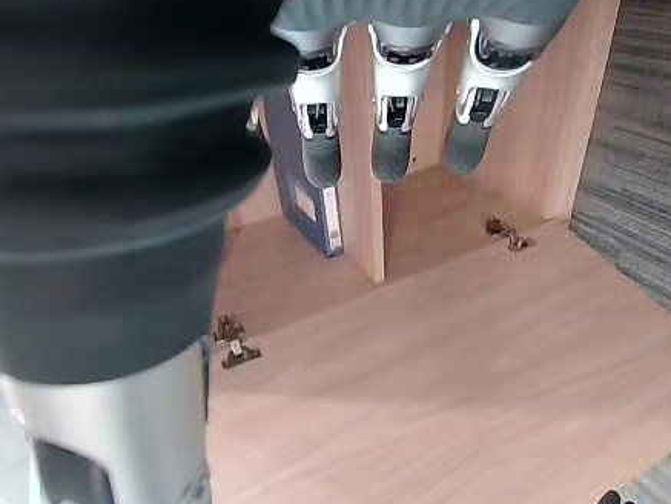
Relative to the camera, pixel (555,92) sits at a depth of 83.2cm.
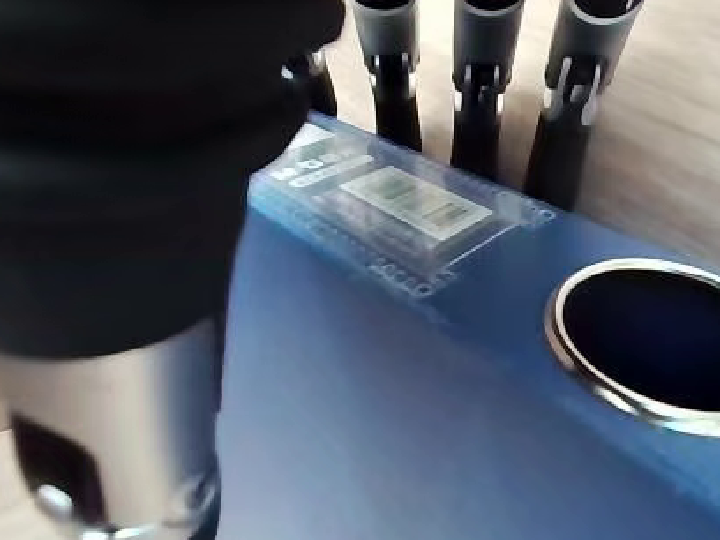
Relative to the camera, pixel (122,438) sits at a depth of 7.9cm.
